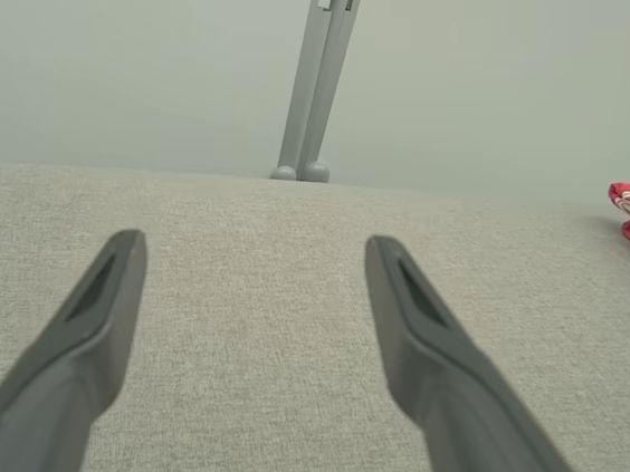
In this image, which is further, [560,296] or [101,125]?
[101,125]

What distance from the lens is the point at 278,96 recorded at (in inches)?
28.99

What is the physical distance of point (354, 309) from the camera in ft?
1.085

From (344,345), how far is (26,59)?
54.8cm

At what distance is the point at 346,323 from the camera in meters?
0.318

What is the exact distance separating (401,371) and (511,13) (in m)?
0.809

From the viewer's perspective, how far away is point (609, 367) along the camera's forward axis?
0.346m

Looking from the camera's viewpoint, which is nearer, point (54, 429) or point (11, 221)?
point (54, 429)

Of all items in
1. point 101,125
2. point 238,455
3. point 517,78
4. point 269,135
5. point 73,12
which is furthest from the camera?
point 517,78

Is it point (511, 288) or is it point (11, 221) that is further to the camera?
point (511, 288)

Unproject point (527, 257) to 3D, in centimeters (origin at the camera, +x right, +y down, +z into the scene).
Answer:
(16.2, 1.6, 44.7)

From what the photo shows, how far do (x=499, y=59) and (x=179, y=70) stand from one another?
0.459 m

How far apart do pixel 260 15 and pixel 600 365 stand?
53.4cm

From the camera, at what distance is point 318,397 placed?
26.8 centimetres

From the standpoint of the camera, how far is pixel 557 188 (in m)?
0.982

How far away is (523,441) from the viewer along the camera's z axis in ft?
0.235

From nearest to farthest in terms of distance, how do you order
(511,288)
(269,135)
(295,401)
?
(295,401) → (511,288) → (269,135)

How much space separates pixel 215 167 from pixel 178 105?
107 millimetres

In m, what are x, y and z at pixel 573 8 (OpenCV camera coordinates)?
(0.360, -0.321, 0.804)

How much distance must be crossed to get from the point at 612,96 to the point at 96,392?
39.17 inches

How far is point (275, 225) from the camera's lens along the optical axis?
0.395 meters

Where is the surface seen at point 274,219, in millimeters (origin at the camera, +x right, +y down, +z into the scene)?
(-30, -13, 405)

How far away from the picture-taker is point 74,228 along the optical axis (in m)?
0.333
